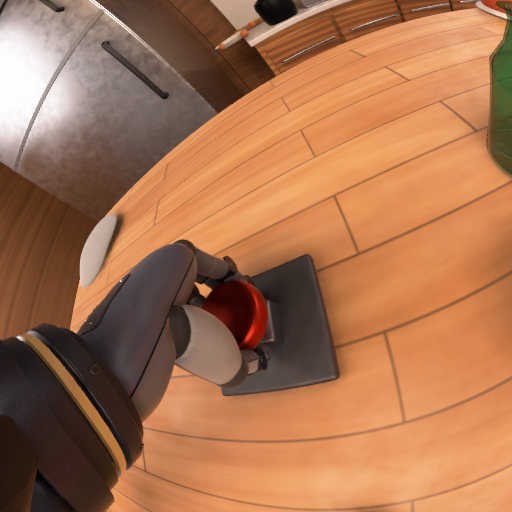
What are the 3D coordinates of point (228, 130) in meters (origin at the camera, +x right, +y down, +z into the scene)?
(-0.054, -0.248, 0.432)

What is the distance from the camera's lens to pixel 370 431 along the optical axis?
0.127m

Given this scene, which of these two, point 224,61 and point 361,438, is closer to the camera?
point 361,438

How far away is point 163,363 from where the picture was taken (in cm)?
7.5

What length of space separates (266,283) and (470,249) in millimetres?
180

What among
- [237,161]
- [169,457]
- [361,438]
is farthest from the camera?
[237,161]

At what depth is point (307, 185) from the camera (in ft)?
0.839

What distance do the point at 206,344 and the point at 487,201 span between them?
236mm

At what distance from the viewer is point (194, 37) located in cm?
147.4

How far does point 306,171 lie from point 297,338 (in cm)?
18.6

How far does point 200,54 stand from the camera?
140.5 centimetres

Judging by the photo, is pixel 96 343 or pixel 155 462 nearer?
pixel 96 343

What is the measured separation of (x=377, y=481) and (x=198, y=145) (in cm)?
59.4

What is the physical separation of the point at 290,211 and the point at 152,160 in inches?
52.61

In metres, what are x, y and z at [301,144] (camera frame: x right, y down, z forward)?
(0.060, -0.147, 0.291)

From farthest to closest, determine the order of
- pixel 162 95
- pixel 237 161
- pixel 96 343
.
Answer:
pixel 162 95, pixel 237 161, pixel 96 343

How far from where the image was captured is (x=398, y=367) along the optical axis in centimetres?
13.8

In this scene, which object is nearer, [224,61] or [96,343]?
[96,343]

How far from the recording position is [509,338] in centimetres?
9.3

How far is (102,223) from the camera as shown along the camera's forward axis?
0.599 meters

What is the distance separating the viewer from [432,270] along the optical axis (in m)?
0.149

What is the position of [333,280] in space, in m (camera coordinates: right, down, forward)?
(0.065, 0.021, 0.196)

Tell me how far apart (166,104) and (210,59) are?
3.691 ft
